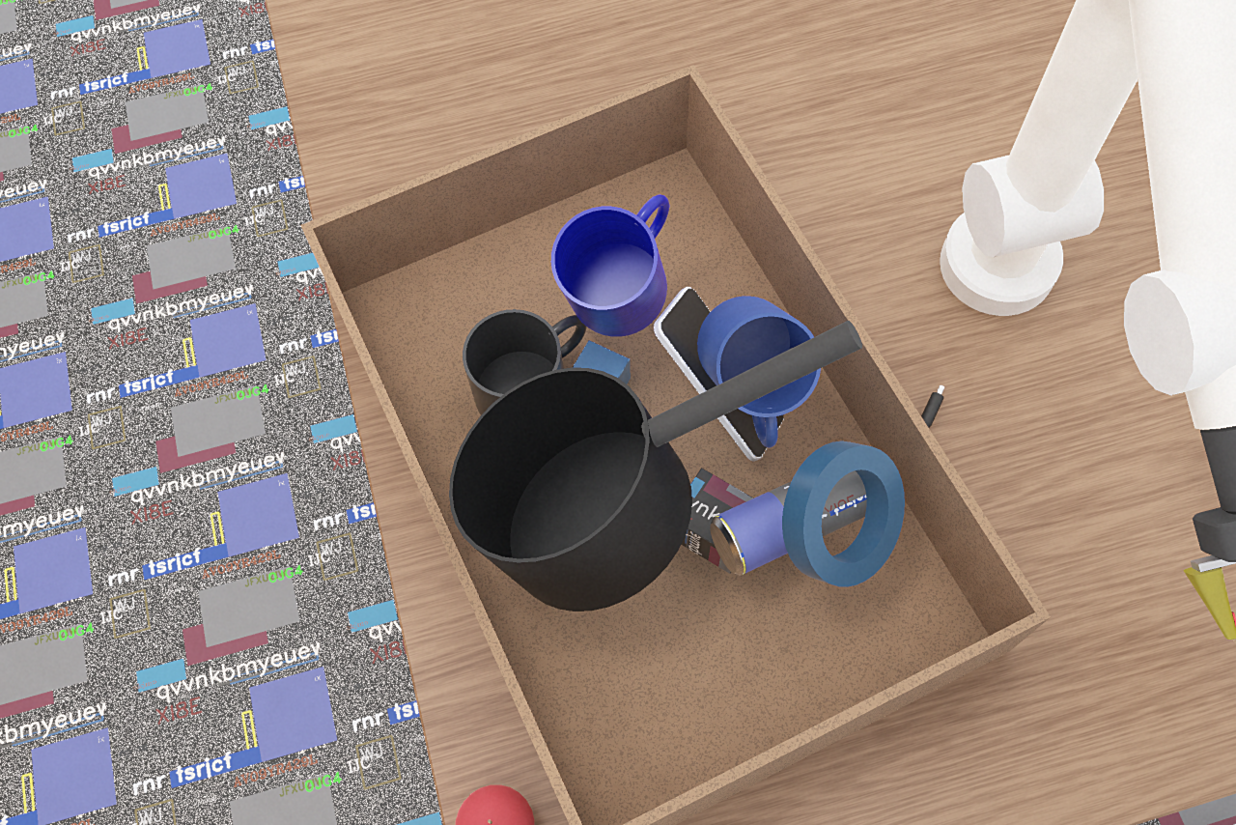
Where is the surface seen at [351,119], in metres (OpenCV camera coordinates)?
(-0.283, -0.311, 1.302)

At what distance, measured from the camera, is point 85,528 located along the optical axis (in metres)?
2.059

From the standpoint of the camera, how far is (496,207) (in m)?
1.209

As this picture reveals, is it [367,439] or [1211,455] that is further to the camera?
[367,439]

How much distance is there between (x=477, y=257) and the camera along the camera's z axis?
122.6cm

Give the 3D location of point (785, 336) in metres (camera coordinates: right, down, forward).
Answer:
(0.147, -0.067, 1.077)

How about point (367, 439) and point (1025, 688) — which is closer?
point (1025, 688)

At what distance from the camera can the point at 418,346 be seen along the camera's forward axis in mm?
1187

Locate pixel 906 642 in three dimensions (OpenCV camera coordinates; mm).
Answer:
(250, 199, 1060)

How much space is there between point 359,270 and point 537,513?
334mm

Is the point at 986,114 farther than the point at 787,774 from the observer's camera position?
Yes

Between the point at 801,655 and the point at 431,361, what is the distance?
0.443 metres

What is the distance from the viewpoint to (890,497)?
3.269 ft

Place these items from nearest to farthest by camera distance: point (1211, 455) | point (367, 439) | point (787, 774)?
1. point (1211, 455)
2. point (787, 774)
3. point (367, 439)

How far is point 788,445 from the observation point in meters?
1.137

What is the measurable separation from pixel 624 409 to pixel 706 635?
8.72 inches

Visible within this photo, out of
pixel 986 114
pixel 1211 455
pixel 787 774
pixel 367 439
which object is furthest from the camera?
pixel 986 114

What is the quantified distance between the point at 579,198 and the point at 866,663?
540mm

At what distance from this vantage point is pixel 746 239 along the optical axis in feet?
3.991

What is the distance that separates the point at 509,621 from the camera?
1075 mm

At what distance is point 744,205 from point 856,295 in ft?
0.465

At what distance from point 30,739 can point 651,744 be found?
4.334ft

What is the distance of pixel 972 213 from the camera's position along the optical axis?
3.679 ft
